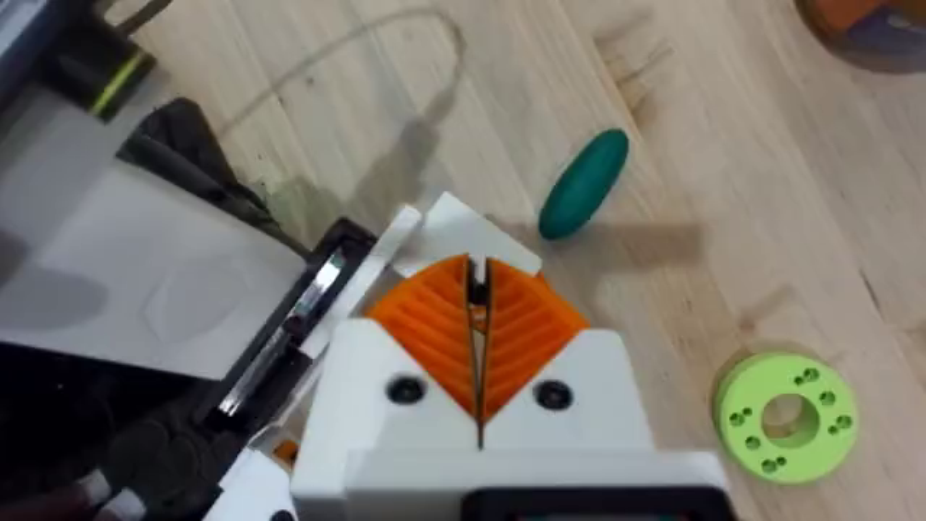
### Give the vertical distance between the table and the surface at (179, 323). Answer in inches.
approximately 9.1 in

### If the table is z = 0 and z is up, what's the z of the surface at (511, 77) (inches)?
approximately 0.0 in

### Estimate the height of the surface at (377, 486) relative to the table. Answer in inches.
approximately 12.8 in

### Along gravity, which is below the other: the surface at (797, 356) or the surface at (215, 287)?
the surface at (797, 356)

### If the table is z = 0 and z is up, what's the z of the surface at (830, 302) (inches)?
approximately 0.0 in

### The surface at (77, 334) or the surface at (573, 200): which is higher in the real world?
the surface at (77, 334)

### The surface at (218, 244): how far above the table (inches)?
approximately 8.9 in

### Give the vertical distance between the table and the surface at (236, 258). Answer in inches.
approximately 8.6 in

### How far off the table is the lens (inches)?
approximately 15.6 in

